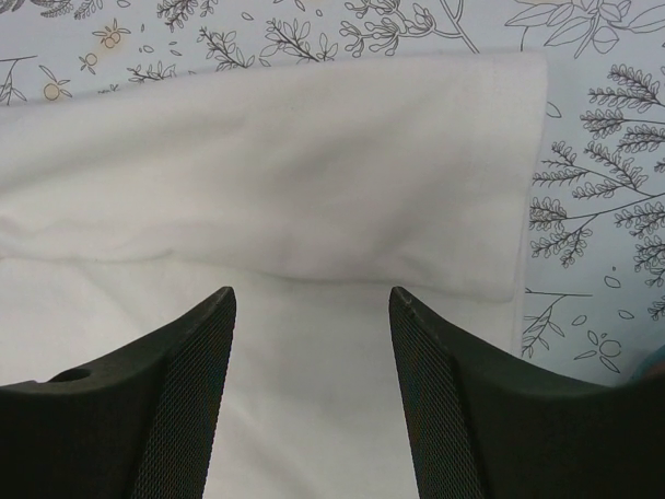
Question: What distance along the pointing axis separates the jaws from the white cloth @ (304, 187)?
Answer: The white cloth @ (304, 187): 63 mm.

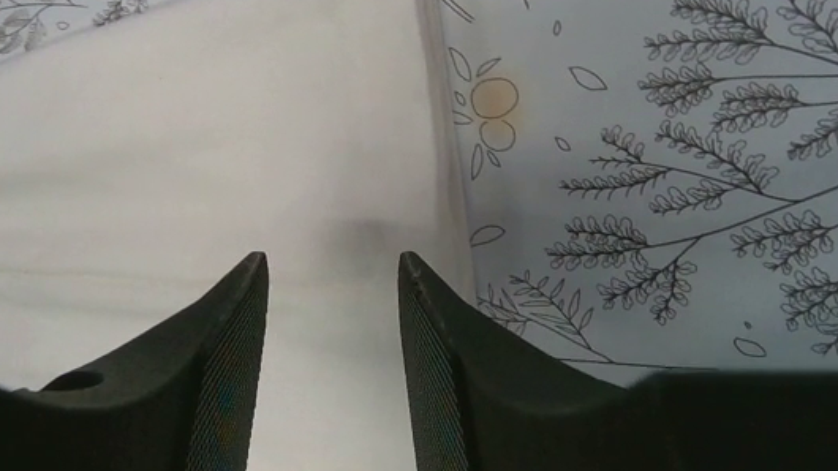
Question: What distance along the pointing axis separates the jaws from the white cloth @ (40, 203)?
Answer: The white cloth @ (40, 203): 83 mm.

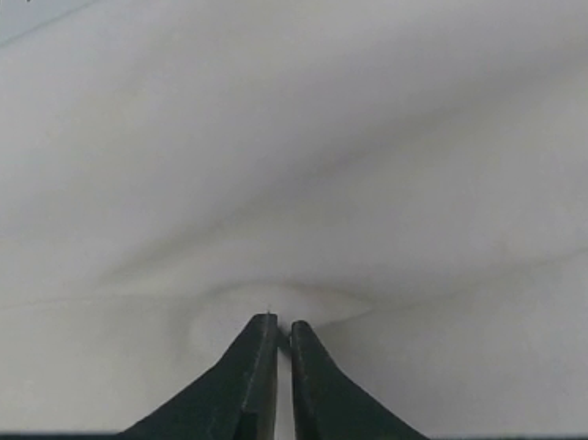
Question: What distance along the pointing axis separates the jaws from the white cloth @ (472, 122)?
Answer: The white cloth @ (472, 122): 32 mm.

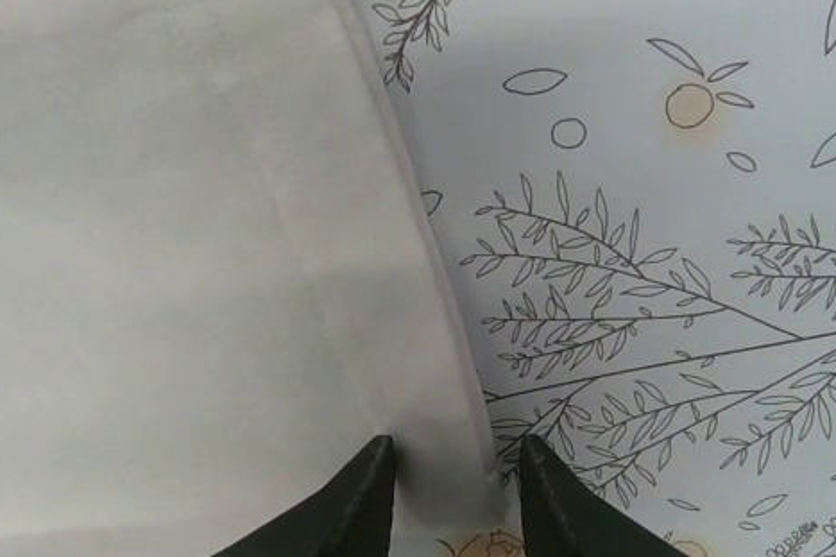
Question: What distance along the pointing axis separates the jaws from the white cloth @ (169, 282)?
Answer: The white cloth @ (169, 282): 23 mm.

